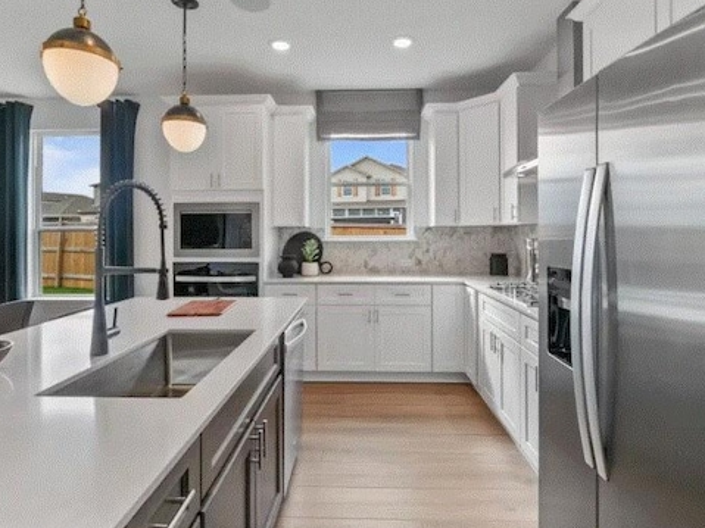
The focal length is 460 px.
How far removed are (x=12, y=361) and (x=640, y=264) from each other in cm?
180

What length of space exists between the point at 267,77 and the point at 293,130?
517 mm

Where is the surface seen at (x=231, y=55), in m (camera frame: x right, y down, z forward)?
(-0.96, -1.66, 3.58)

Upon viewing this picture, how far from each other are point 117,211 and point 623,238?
14.5ft

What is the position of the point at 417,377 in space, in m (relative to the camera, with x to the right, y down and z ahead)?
(0.58, 1.01, 4.19)

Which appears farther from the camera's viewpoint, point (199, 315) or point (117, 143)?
point (117, 143)

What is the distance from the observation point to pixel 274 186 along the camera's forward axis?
4.30m

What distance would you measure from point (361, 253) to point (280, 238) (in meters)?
0.84

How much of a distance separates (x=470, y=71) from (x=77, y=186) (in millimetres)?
4058

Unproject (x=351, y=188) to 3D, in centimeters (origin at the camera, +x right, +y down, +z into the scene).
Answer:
(-2, -78, 475)

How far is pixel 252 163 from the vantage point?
406 centimetres

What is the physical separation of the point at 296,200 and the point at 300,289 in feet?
2.76

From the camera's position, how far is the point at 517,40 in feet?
11.0

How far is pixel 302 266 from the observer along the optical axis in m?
4.45

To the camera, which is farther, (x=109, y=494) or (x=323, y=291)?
(x=323, y=291)

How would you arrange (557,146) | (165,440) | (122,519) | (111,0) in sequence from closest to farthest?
(122,519)
(165,440)
(557,146)
(111,0)

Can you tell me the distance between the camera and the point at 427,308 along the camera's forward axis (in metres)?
4.06

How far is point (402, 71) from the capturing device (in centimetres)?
395

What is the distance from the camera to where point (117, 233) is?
4406 millimetres

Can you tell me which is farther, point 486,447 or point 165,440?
point 486,447

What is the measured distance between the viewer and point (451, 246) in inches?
183

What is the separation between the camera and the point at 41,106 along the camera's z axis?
4622 millimetres

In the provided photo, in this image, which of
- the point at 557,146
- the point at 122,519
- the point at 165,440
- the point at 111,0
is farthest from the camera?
the point at 111,0
